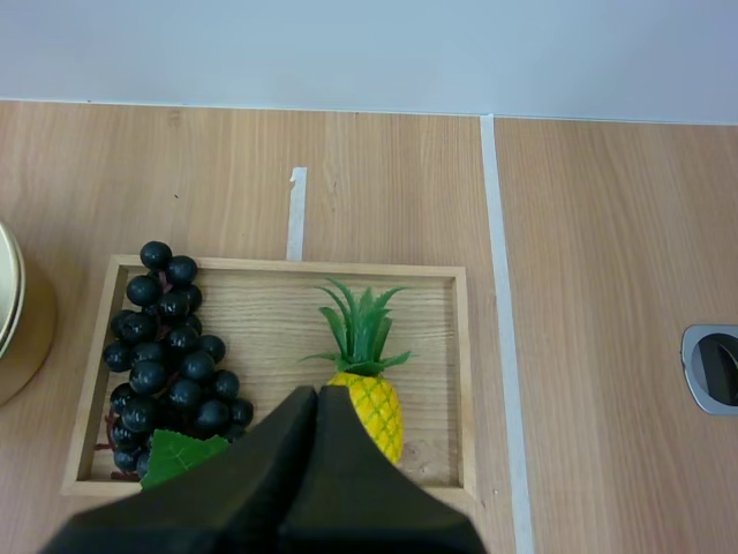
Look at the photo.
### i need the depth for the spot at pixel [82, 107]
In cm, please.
38.7 centimeters

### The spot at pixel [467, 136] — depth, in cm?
39.4 centimeters

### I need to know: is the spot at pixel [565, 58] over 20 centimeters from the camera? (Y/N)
Y

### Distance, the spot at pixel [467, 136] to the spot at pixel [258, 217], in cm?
19.4 centimeters

